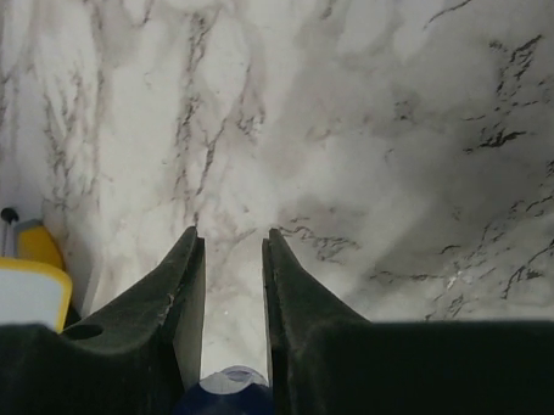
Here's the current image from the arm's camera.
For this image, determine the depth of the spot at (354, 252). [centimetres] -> Estimated at 18.0 centimetres.
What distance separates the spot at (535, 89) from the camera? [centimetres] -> It's roughly 12.3 centimetres from the lens.
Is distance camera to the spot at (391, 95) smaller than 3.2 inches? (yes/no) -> no
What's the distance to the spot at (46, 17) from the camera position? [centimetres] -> The spot at (46, 17) sits about 28.7 centimetres away.
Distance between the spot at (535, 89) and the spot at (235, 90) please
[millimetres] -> It's about 112 millimetres.
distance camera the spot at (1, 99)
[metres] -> 0.382 metres from the camera.
